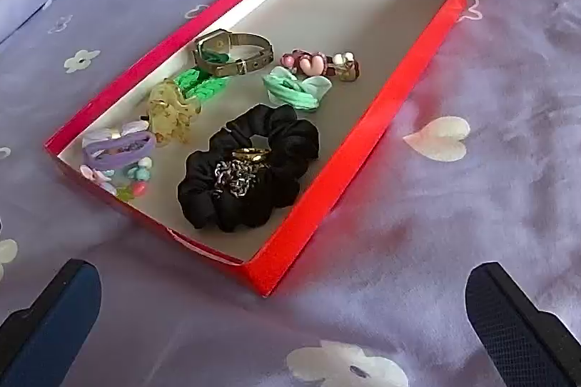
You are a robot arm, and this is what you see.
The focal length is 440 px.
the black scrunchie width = 8.3cm.
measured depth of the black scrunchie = 23.4cm.
